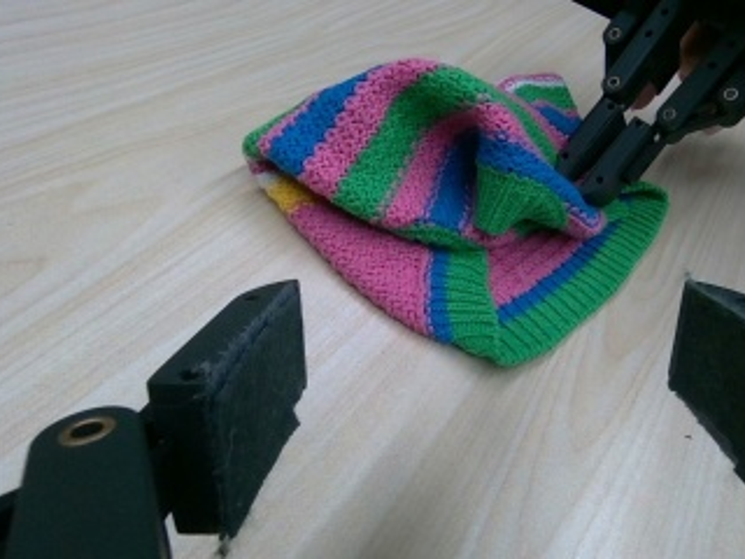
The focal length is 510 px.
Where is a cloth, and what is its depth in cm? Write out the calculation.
Pixel: (401, 168)
Opposite edges: (357, 74), (580, 322)
Size in pixels = √((580 − 357)² + (322 − 74)²) = 334 px
Real size ≈ 12.2 cm
Distance = focal length × real size ÷ size in pixels = 510 × 12.2 ÷ 334 = 18.6 cm
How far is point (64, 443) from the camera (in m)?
0.06
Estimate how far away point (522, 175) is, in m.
0.17
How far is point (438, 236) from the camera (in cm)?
18.6
